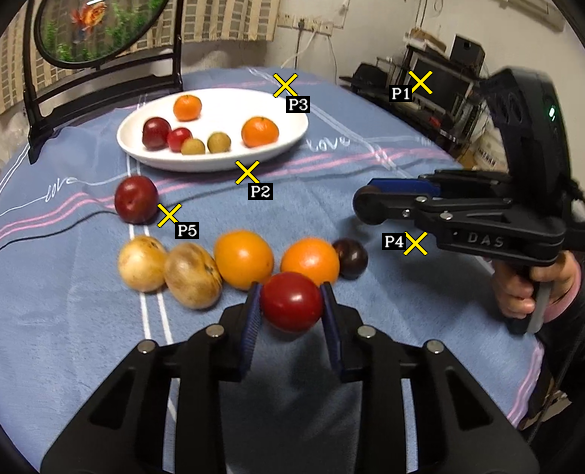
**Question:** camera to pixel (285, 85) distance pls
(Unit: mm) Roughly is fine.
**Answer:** 442 millimetres

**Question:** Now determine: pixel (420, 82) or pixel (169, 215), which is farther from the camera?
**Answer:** Pixel (420, 82)

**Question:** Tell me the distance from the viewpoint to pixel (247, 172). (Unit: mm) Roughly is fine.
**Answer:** 234 millimetres

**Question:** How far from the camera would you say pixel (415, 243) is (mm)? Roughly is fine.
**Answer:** 207 millimetres

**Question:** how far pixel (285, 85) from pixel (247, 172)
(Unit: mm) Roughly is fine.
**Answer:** 342 millimetres

